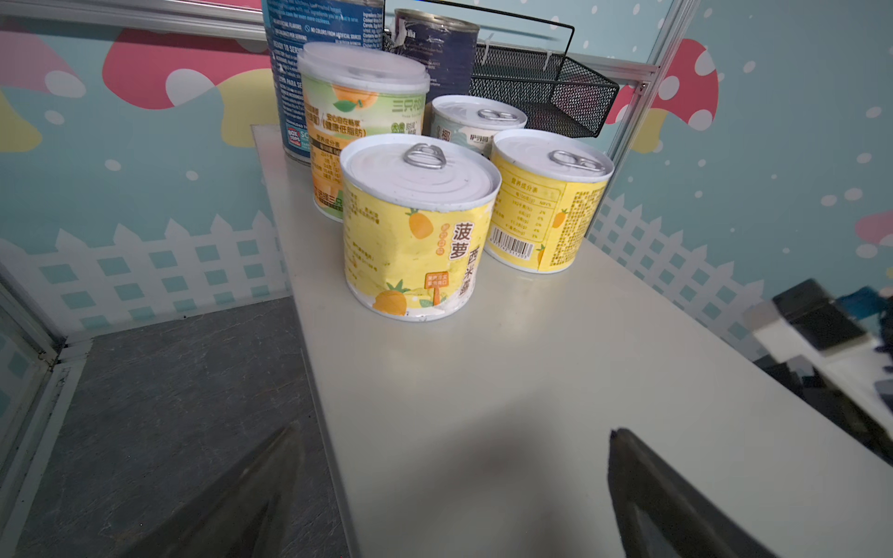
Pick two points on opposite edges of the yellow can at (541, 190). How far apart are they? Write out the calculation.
True size ≈ 9.3 cm
Opposite edges: (516, 267), (560, 135)
Size in pixels = √((560 − 516)² + (267 − 135)²) = 139 px
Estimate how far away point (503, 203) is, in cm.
18.7
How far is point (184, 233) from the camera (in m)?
0.507
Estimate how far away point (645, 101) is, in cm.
78.2
